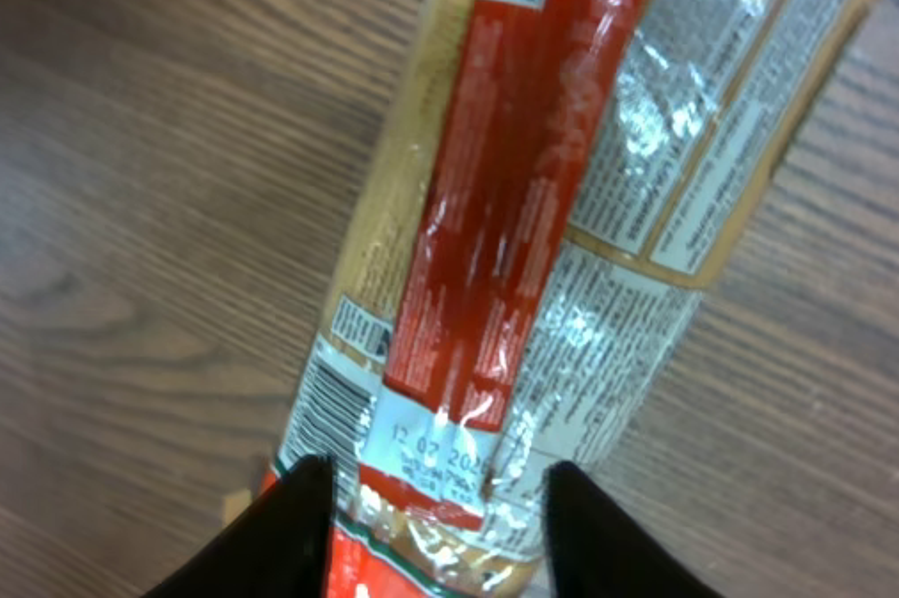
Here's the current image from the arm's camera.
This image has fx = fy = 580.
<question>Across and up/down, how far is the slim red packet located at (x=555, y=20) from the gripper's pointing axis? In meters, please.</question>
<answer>In the gripper's frame, pointing the fingers straight at the slim red packet located at (x=555, y=20) calls for a shift of 0.02 m to the right and 0.07 m up.</answer>
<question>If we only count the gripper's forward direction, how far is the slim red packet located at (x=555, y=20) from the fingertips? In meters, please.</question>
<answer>The forward offset of the slim red packet located at (x=555, y=20) from the gripper's fingertips along the gripper's axis is 0.04 m.</answer>
